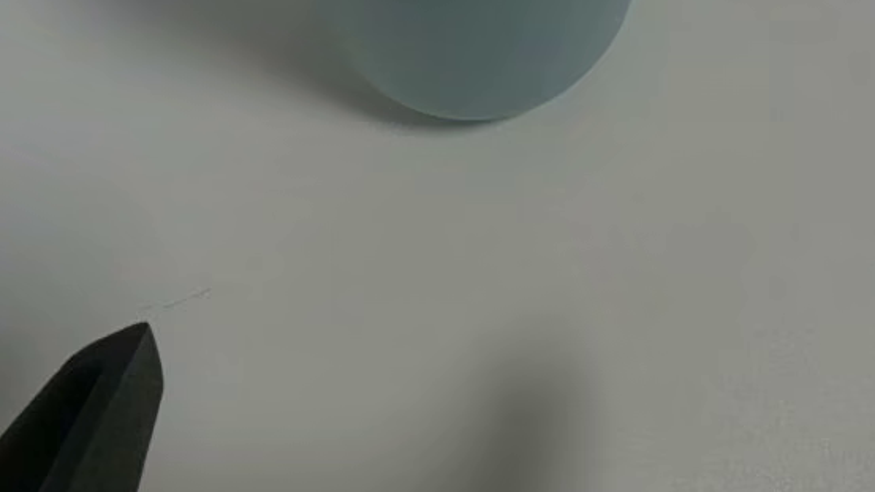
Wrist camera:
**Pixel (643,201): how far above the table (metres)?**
0.000

